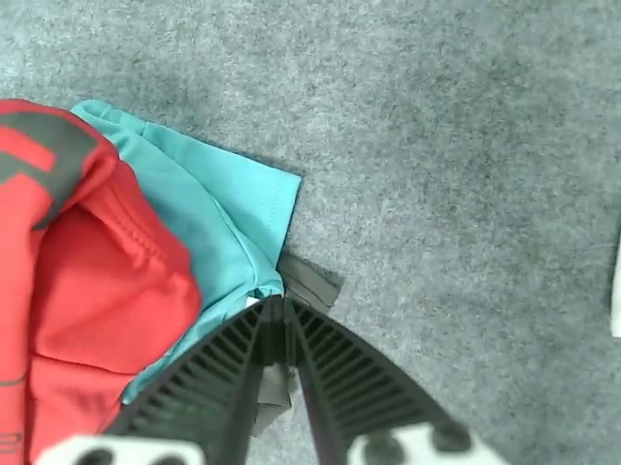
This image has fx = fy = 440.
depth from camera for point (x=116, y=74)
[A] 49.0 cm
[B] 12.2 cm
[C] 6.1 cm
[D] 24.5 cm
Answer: D
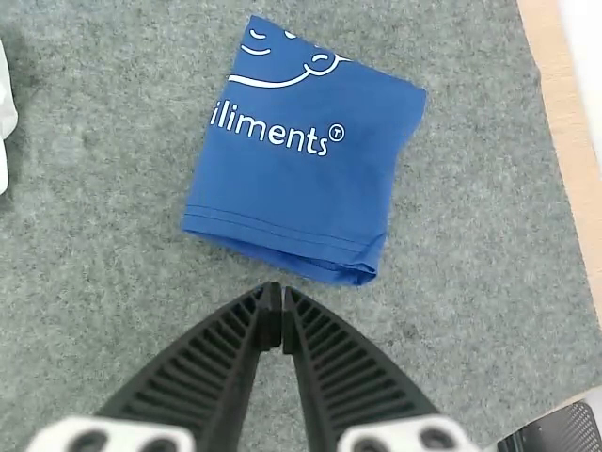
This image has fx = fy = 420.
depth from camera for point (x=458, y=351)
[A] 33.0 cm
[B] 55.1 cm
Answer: A
